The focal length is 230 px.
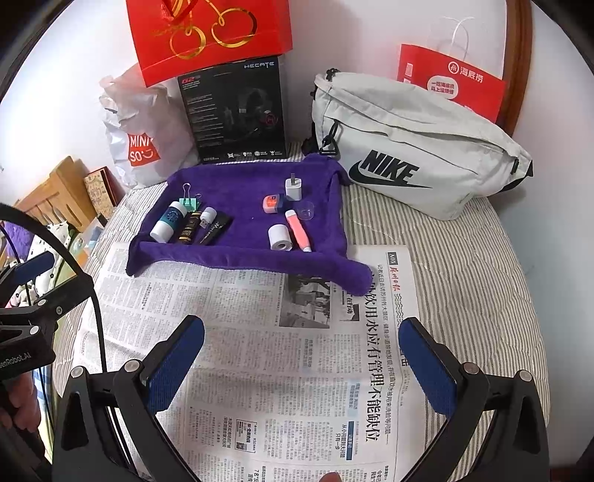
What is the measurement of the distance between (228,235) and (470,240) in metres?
0.415

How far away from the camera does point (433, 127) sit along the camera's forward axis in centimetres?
27.4

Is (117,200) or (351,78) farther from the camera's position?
(117,200)

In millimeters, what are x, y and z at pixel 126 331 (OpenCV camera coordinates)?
(-263, 119, 251)

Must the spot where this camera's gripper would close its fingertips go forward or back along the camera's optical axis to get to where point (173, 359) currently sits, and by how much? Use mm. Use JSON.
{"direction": "back", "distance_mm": 57}

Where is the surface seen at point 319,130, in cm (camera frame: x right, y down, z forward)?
(3.1, -22.1, 37.3)

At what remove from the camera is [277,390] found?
0.211m

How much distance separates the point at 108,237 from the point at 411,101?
0.663 meters

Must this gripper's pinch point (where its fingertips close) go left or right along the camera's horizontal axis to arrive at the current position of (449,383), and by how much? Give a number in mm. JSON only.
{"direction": "right", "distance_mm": 50}

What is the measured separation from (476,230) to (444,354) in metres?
0.391

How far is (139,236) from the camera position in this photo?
30.7 centimetres

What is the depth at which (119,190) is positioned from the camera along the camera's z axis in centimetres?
65.9

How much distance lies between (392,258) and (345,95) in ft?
0.877

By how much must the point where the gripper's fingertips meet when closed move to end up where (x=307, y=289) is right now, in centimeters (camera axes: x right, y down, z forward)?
(0.7, 1.1, 16.2)

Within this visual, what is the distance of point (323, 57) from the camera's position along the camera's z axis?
0.356 metres

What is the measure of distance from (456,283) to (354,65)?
475 millimetres

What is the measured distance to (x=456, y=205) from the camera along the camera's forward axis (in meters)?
0.312

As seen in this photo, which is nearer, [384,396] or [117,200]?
[384,396]

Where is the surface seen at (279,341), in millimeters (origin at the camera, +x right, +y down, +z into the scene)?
(-26, 104, 251)

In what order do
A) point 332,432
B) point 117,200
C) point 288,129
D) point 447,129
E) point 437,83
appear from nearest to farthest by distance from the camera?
point 332,432 < point 447,129 < point 437,83 < point 288,129 < point 117,200

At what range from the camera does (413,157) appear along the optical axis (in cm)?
29.9

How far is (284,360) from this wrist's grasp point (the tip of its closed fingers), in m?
0.137

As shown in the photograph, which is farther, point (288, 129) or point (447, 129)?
point (288, 129)

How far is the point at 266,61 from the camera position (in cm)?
29.7

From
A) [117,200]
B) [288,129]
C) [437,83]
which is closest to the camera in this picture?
[437,83]

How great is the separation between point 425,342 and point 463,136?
0.324m

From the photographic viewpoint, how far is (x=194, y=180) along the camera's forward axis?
42.4 centimetres
